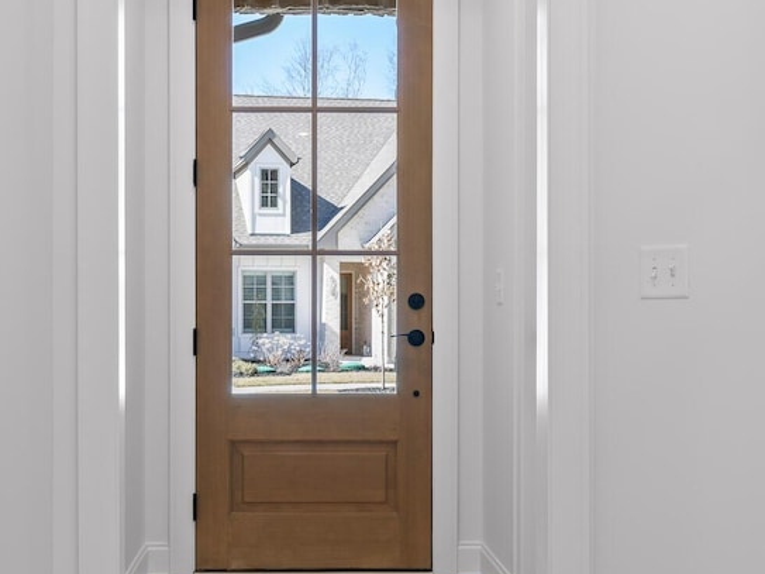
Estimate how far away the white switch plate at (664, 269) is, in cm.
254.7
